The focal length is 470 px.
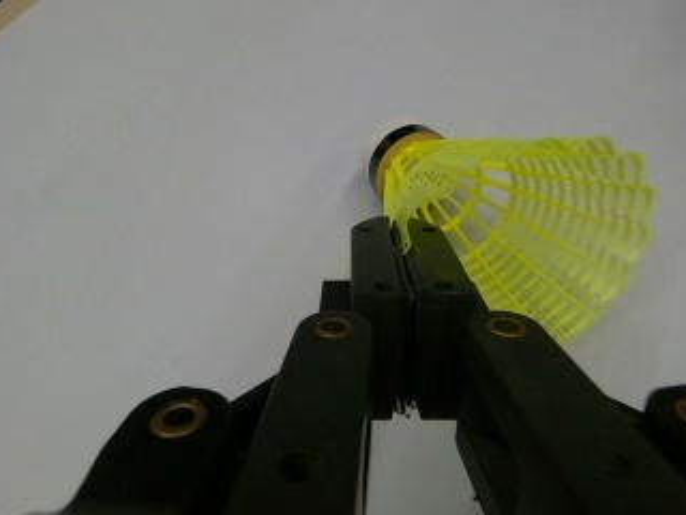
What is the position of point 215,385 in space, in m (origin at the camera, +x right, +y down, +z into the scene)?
(-0.035, 0.036, 0.130)

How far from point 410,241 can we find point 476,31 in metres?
0.138

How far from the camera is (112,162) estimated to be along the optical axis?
0.625ft

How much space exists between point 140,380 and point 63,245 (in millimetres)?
68

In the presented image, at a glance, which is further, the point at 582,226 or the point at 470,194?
the point at 470,194

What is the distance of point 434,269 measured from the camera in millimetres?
89

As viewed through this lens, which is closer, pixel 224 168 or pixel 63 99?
pixel 224 168

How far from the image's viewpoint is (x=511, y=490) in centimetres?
6.3

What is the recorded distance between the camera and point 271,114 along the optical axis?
190 millimetres

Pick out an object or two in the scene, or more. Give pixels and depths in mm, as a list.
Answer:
- shuttlecock (530, 219): 129 mm

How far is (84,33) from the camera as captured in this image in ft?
0.832

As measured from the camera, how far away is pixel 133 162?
18.8cm

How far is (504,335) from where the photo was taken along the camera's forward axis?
0.072 m

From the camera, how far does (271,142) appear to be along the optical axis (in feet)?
0.592

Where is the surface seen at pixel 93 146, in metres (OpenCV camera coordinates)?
(-0.105, -0.047, 0.199)

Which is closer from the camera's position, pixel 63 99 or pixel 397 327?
pixel 397 327

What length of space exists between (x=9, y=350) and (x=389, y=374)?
0.430 feet
